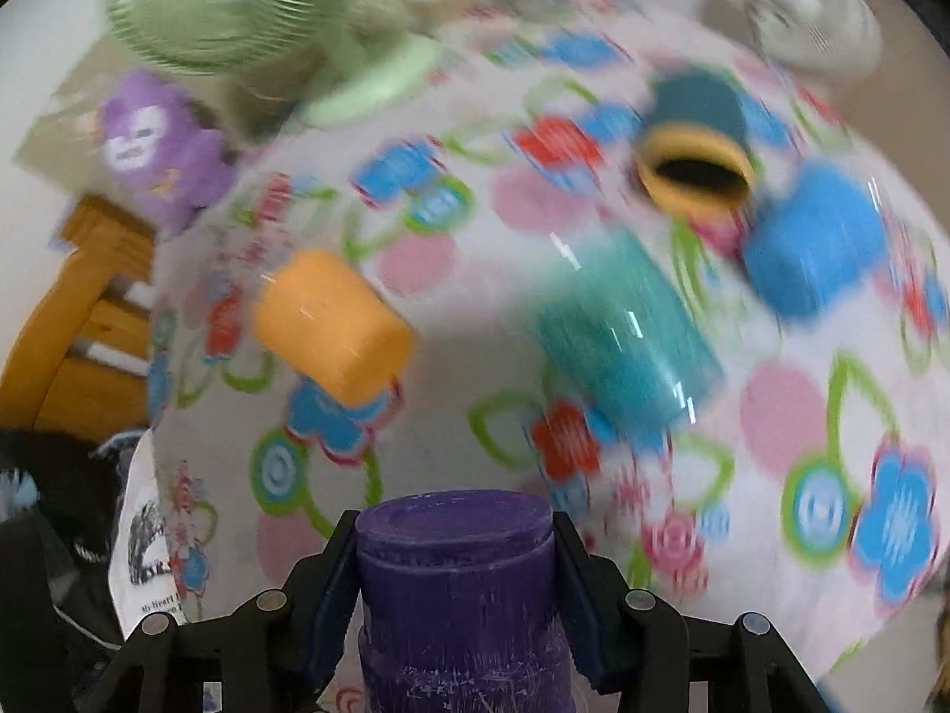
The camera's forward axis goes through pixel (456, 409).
Suppose the camera sits at the origin with axes x right, y forward, z up. Where, in cm, is the purple plush toy?
-30.7, 31.1, 28.3
